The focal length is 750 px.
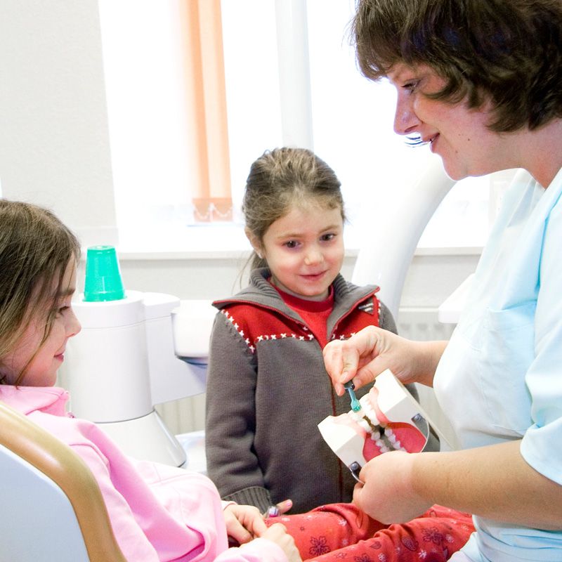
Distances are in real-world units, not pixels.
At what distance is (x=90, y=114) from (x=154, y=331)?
3.57ft

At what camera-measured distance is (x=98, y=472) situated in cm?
77

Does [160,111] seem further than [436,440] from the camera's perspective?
Yes

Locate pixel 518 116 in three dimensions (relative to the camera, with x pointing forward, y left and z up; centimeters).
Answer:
(79, -25, 17)

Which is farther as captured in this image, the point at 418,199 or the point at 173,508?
the point at 418,199

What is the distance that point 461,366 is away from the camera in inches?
33.9

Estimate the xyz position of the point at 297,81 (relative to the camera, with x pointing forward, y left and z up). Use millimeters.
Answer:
(2123, -47, 564)

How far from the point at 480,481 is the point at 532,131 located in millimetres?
378

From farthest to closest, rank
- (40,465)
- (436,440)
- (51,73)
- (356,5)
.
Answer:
(51,73)
(436,440)
(356,5)
(40,465)

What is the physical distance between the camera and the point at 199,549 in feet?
3.10

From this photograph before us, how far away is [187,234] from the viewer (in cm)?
254

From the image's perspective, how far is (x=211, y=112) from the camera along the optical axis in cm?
239

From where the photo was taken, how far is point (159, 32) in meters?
2.40

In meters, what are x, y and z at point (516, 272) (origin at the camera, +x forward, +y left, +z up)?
(0.79, -0.25, 0.01)

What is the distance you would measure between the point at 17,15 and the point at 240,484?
1.68 metres

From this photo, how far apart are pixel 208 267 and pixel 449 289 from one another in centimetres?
72

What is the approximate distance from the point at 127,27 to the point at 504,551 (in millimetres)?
2034

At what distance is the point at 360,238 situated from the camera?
2.31 meters

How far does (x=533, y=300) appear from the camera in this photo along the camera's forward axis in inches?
31.1

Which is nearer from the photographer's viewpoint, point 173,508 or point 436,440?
point 173,508

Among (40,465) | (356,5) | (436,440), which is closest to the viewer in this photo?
(40,465)

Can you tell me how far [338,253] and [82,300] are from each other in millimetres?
480

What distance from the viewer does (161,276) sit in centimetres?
234
